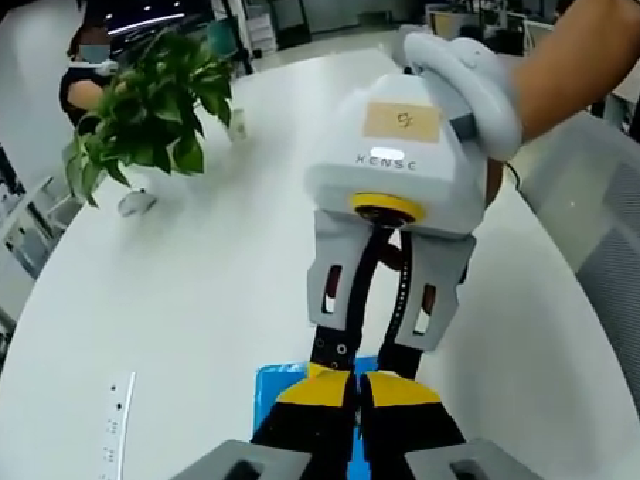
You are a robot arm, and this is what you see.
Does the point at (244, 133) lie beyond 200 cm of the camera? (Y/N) N
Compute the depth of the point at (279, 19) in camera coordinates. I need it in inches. 194.5 in
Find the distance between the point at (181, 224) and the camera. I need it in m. 0.527 m
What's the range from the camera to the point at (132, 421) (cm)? 26.4 cm
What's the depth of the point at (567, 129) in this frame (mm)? 283 mm
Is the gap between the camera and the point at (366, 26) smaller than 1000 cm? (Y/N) Y
